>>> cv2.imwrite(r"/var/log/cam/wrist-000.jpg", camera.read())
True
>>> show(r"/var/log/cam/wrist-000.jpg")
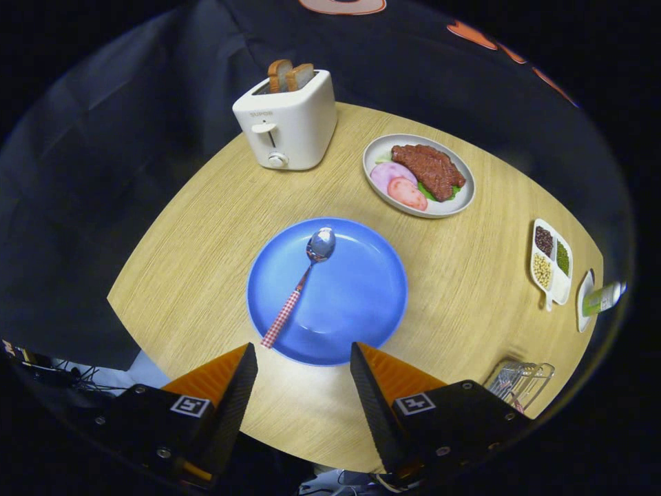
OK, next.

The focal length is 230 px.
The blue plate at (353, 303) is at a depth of 0.279 m.
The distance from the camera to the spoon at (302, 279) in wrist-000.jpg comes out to 0.289 m.
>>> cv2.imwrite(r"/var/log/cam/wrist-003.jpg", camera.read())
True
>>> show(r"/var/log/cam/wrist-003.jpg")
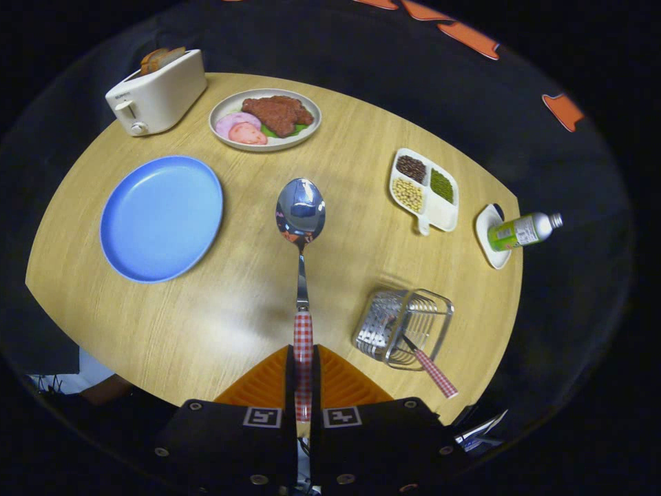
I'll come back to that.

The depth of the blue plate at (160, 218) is 0.255 m.
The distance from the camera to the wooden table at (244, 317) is 0.266 m.
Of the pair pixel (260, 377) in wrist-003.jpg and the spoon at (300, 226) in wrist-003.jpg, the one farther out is the spoon at (300, 226) in wrist-003.jpg.
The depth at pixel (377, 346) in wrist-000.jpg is 0.231 m.
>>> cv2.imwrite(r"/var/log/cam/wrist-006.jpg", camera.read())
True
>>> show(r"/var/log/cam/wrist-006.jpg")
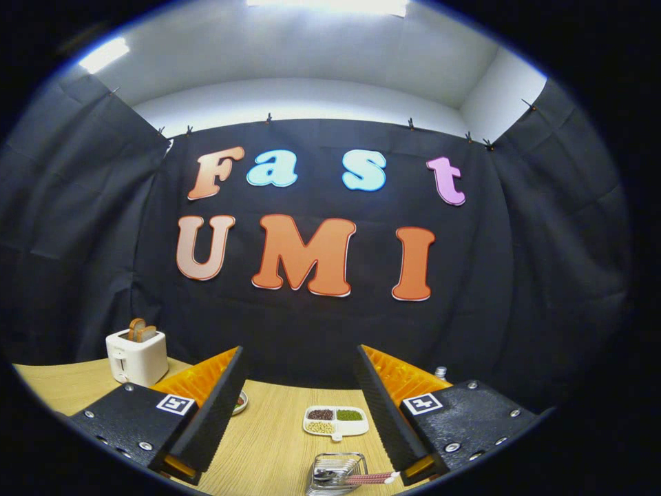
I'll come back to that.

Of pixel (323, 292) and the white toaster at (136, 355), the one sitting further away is pixel (323, 292).
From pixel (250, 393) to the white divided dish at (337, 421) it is 0.286 m.
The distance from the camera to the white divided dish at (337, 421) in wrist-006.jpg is 0.368 m.
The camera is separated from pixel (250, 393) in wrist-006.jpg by 0.498 m.
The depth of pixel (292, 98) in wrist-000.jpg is 0.246 m.
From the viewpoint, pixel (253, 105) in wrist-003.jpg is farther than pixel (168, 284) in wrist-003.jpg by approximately 0.080 m.
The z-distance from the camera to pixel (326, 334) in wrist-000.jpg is 0.262 m.
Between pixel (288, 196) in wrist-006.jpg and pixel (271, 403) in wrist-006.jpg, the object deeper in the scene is pixel (288, 196) in wrist-006.jpg.
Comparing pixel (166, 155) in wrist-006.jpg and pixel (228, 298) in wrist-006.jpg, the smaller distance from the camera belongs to pixel (228, 298) in wrist-006.jpg.
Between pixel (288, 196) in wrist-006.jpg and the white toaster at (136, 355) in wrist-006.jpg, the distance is 0.831 m.
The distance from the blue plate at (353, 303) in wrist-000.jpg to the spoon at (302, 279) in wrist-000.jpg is 0.075 m.
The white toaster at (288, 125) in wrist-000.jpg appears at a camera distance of 0.278 m.
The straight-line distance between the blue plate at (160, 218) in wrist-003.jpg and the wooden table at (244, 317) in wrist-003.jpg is 0.204 m.
